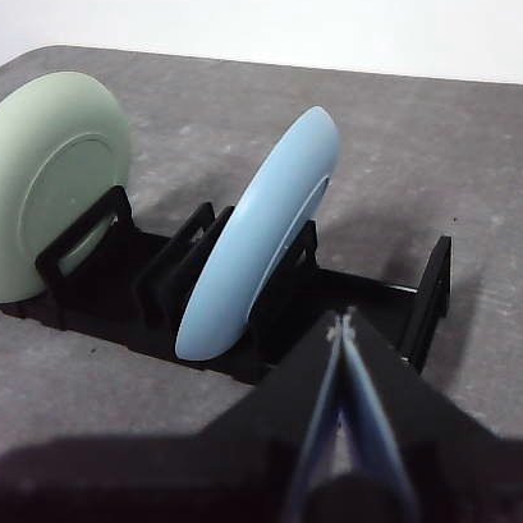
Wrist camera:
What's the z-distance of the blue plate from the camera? 33.0 cm
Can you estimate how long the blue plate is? 17.9 cm
